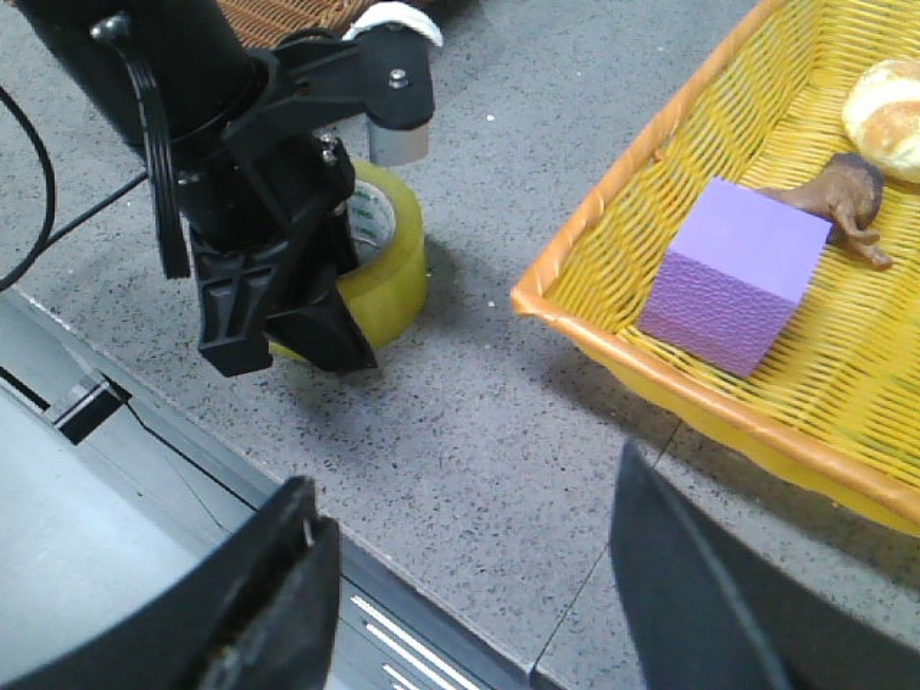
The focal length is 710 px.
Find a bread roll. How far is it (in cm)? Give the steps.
Pixel: (883, 101)
Edge pixels: (881, 62), (881, 167)
Size in pixels = 167 - 62 = 105 px
Actual size ≈ 6.7 cm
Distance = focal length × actual size / size in pixels = 710 × 6.7 / 105 = 45.3 cm
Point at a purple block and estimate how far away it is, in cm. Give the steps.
Pixel: (742, 258)
Edge pixels: (696, 356), (769, 198)
Size in pixels = √((769 - 696)² + (356 - 198)²) = 174 px
Actual size ≈ 8.2 cm
Distance = focal length × actual size / size in pixels = 710 × 8.2 / 174 = 33.5 cm
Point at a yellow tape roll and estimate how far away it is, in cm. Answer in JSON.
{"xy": [384, 291], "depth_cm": 35.5}
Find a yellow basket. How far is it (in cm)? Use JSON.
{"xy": [825, 413], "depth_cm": 33.9}
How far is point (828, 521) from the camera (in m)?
0.321
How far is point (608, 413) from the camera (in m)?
0.356
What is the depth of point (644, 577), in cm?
9.8
